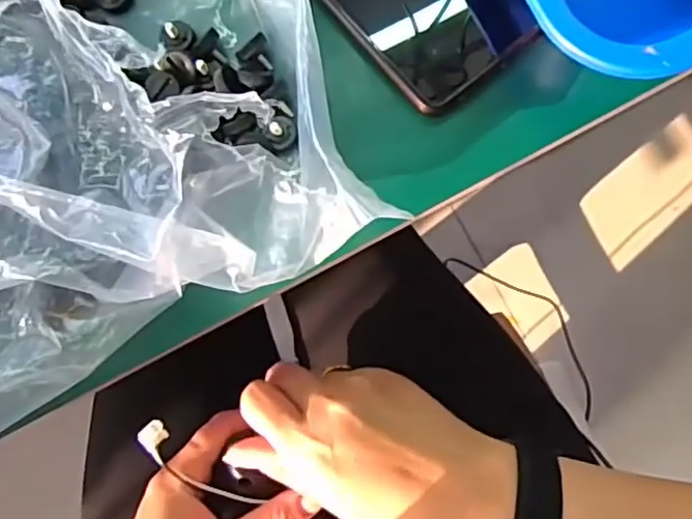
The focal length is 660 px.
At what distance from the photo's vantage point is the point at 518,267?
1.042 metres

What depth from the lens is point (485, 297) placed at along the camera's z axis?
3.447ft

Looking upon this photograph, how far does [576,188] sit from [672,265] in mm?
190

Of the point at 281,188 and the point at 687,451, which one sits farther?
the point at 687,451

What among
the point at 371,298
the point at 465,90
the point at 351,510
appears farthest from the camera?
the point at 371,298

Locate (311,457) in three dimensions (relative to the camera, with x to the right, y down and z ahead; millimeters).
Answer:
(-17, 93, 330)

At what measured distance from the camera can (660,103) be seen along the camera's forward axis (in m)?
1.064

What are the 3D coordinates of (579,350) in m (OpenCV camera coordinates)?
(0.359, 0.134, 1.046)

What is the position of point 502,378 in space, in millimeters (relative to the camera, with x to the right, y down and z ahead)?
(128, 94, 556)

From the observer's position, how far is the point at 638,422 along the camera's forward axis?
40.92 inches

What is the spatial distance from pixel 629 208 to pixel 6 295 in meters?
0.982

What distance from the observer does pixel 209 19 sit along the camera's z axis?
0.306m

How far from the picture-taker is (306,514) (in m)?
0.373

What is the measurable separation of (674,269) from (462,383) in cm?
66.2

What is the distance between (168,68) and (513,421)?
403 millimetres

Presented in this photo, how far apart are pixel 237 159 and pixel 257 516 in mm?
226

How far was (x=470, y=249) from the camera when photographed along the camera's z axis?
41.08 inches

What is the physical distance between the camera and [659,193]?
1053mm

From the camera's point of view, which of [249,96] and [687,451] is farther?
[687,451]

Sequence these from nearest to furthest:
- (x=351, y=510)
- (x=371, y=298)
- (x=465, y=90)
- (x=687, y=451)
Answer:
(x=465, y=90), (x=351, y=510), (x=371, y=298), (x=687, y=451)

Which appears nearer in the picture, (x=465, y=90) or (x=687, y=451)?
(x=465, y=90)

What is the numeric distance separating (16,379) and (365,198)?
15.9 cm

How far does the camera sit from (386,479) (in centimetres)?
32.8
